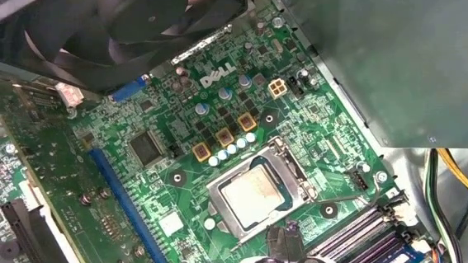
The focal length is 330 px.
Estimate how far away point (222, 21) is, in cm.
18.2
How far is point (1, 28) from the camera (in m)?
0.094
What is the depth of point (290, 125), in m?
0.230
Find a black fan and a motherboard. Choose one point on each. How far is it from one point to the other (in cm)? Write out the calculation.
Black fan: at (130, 12), depth ≈ 12.6 cm
Motherboard: at (167, 177), depth ≈ 22.4 cm
Difference in the image plane ≈ 8.6 cm
Depth difference = 22.4 - 12.6 = 9.8 cm
Straight-line distance = sqrt(difference in the image plane^2 + depth difference^2) = sqrt(8.6^2 + 9.8^2) = 13.0 cm
